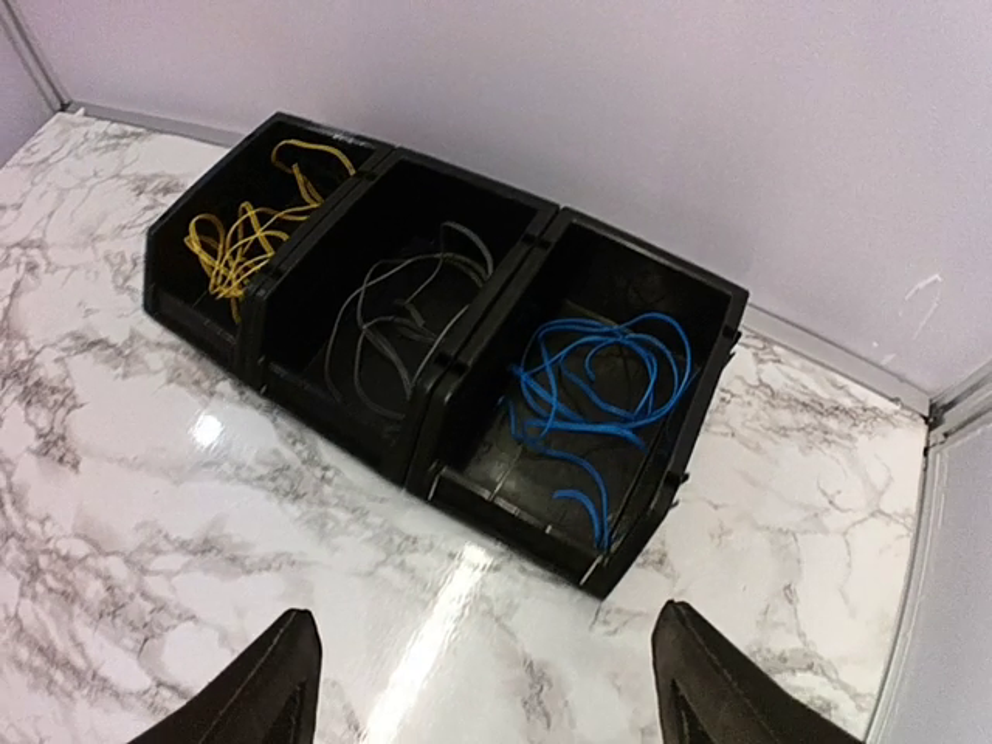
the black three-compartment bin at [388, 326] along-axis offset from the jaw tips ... 27.0 cm
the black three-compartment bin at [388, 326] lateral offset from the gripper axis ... left 6.3 cm
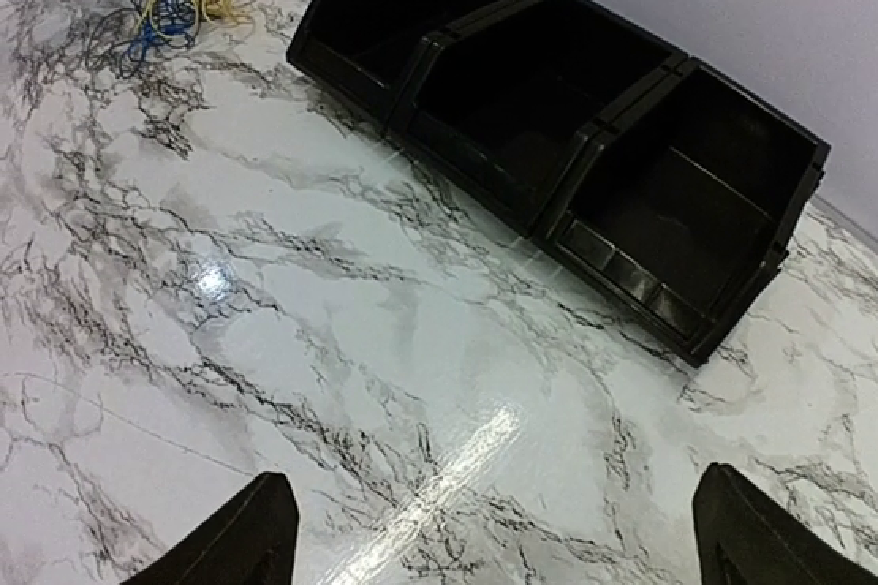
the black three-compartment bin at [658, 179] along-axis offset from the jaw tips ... 30.3 cm
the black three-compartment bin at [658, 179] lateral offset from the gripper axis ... right 12.2 cm
